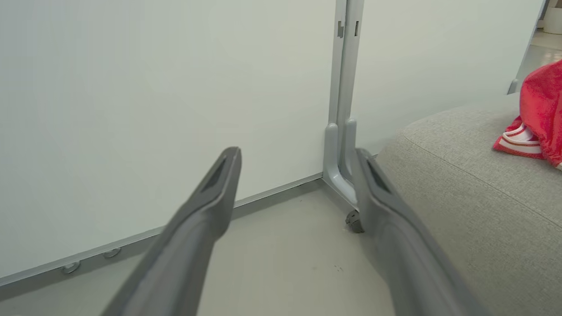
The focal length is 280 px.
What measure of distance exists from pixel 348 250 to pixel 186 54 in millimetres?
566

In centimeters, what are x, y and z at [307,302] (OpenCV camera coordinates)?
(5.5, 29.4, 57.1)

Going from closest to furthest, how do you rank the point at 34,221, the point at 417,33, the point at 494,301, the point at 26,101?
the point at 494,301
the point at 26,101
the point at 34,221
the point at 417,33

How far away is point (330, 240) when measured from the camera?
2.301ft

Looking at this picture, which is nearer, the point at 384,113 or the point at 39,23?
the point at 39,23

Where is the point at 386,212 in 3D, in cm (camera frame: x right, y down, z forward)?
(2.9, 1.5, 7.6)

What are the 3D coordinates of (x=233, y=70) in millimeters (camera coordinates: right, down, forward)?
(-97, -180, 555)

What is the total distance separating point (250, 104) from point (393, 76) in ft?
1.450

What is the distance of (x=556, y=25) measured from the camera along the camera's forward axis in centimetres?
326.9

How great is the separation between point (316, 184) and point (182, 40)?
23.01 inches

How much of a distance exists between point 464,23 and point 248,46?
0.721 meters

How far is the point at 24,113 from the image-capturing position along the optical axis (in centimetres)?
42.7

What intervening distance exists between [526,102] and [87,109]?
0.713 m

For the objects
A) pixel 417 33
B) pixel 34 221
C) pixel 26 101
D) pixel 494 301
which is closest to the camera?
pixel 494 301

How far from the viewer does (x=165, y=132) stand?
0.551m

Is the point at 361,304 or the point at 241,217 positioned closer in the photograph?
the point at 361,304

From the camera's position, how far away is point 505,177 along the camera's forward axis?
0.368 meters

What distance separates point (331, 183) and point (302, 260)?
0.230 m

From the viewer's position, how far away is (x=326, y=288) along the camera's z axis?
1.950ft

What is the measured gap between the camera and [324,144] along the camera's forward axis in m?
0.774

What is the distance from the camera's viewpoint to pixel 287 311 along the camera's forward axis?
0.557 m

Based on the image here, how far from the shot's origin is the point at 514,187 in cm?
35.5

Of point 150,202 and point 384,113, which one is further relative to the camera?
point 384,113
